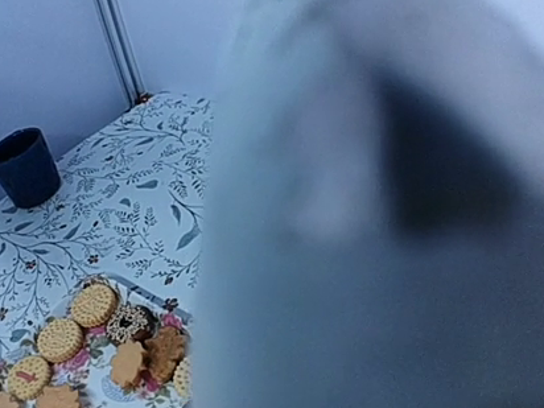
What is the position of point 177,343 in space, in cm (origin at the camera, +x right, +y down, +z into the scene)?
(-7.9, 11.7, 35.9)

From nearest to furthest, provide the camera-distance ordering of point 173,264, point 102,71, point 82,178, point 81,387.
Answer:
point 81,387, point 173,264, point 82,178, point 102,71

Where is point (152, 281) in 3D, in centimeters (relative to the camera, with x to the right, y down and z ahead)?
(-12.0, 7.9, 43.8)

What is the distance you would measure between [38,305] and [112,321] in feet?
0.395

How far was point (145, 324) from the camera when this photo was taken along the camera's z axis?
37.3 centimetres

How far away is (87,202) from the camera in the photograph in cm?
56.5

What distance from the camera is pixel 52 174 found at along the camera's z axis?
0.586 meters

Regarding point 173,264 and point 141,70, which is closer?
point 173,264

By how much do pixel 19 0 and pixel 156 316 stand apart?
22.06 inches

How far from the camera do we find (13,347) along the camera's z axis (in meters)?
0.393

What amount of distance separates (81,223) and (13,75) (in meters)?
0.311

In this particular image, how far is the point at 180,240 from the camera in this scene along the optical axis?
0.479 m

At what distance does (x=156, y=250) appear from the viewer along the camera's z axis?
47.4cm

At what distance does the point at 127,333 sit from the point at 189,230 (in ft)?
0.499

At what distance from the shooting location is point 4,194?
668 millimetres

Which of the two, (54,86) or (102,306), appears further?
(54,86)

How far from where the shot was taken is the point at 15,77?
63.3cm

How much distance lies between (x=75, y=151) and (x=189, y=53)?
24.5 cm

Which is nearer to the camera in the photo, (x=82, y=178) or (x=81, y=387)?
(x=81, y=387)

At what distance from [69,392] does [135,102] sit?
631 mm

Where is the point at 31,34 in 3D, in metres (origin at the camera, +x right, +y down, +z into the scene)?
(-0.399, -0.275, 0.633)

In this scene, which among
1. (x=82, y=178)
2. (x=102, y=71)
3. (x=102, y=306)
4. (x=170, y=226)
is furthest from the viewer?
(x=102, y=71)

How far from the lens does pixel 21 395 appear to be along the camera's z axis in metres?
0.336
